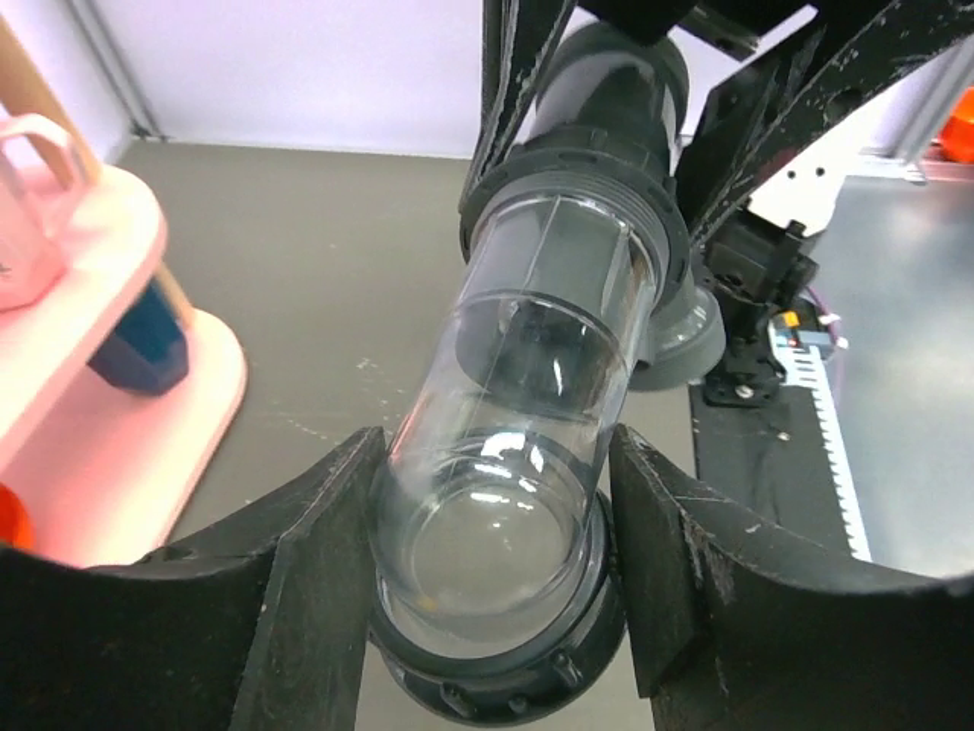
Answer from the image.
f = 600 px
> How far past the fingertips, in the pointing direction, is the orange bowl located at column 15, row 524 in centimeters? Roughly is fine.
9
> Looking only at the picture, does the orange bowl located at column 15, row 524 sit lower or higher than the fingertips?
lower
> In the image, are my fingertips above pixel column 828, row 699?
yes
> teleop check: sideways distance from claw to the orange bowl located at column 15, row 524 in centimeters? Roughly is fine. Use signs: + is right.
-33
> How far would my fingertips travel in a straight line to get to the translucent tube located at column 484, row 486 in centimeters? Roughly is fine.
4
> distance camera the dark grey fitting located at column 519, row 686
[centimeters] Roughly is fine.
12
